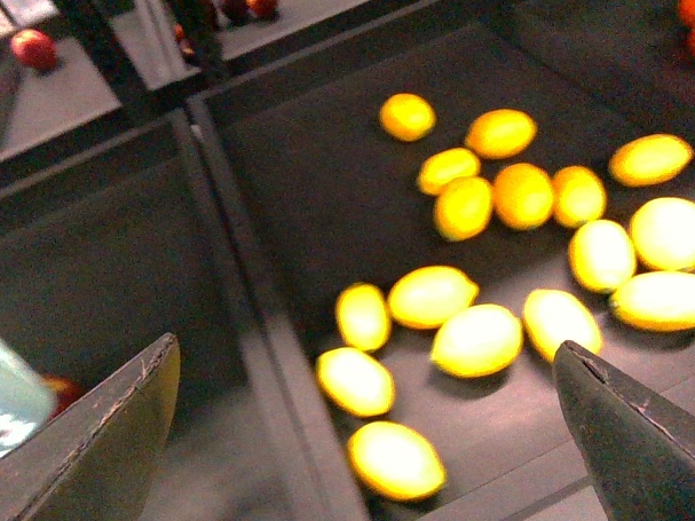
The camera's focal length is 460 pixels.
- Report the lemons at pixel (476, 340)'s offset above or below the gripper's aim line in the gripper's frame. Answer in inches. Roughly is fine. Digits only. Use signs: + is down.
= 8
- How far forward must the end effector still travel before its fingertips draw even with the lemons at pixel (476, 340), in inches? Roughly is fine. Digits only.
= 10
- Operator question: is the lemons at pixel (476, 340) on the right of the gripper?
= yes
